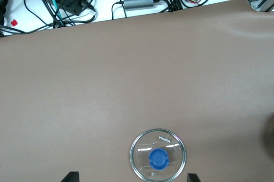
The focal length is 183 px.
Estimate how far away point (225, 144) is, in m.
0.567
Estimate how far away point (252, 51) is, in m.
0.573
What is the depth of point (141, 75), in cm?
58.0
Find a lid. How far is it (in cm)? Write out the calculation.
Location: (158, 155)
Edges: (129, 156), (185, 156)
Apparent span = 185 - 129 = 56 px
Actual span ≈ 17.3 cm
Depth = focal length * actual span / apparent span = 183 * 17.3 / 56 = 56.5 cm
